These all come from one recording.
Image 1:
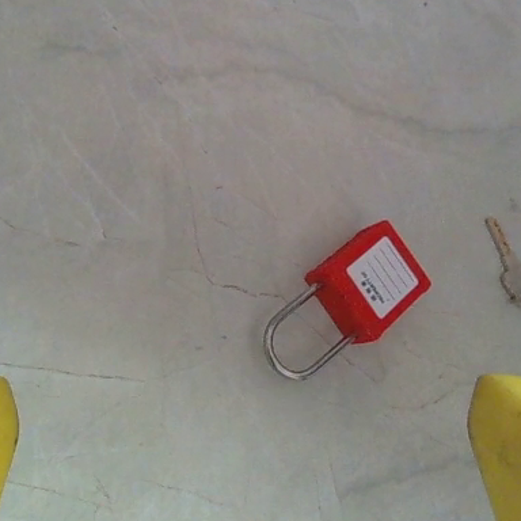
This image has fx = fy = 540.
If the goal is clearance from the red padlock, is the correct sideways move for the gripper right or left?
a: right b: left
b
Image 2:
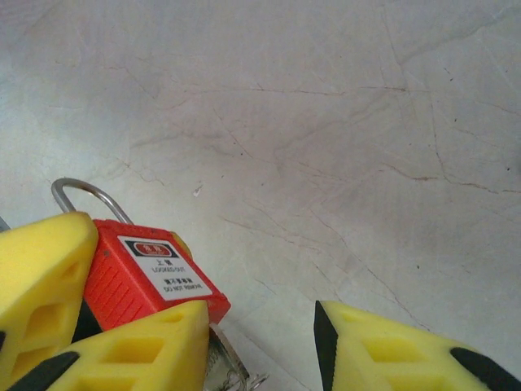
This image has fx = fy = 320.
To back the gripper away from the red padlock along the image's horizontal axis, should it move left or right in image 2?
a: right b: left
a
